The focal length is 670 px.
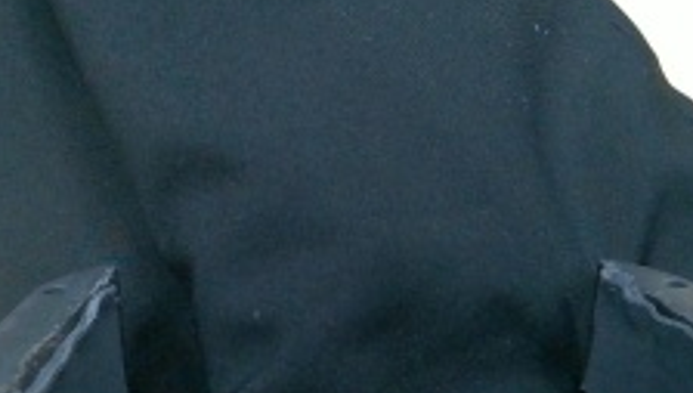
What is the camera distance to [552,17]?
0.554ft

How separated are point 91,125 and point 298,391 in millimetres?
79

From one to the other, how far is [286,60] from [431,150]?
37 millimetres

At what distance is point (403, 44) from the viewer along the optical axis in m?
0.152

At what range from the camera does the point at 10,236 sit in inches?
4.83

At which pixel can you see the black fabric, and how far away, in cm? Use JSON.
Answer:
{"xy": [341, 168], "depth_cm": 12.6}

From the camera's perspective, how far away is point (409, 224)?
118mm

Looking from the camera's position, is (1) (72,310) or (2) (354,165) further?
(2) (354,165)

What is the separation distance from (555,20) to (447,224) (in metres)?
0.075

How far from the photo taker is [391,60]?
14.8cm

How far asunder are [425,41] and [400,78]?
0.048ft

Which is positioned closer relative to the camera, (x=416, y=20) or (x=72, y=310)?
(x=72, y=310)

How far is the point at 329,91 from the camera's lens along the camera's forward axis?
0.140 metres

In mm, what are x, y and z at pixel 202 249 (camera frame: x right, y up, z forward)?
(-25, -9, 115)

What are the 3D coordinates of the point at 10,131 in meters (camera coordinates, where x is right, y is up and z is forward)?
(-0.073, 0.014, 0.142)

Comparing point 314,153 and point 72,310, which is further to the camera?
point 314,153

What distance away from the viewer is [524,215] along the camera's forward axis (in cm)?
12.2

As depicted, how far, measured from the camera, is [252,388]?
9.9 cm
